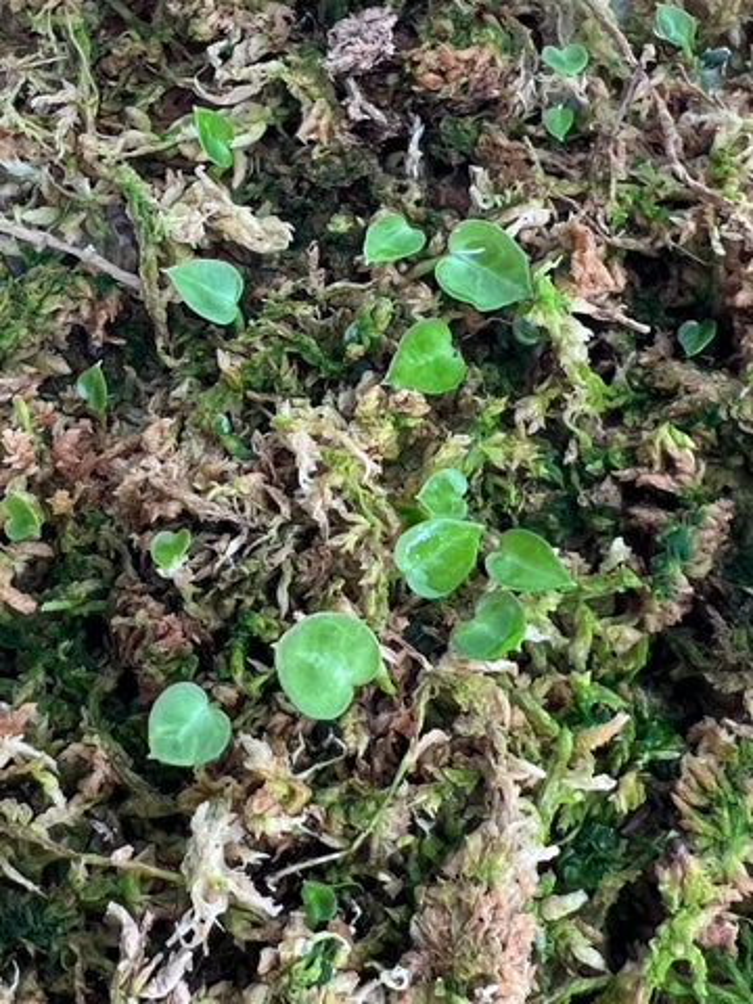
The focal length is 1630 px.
the small green sprout near x=327, y=662 observed depth = 18.7 cm
the spot at x=423, y=379 depth value = 20.6 cm
camera depth of the spot at x=187, y=714 = 19.0 cm
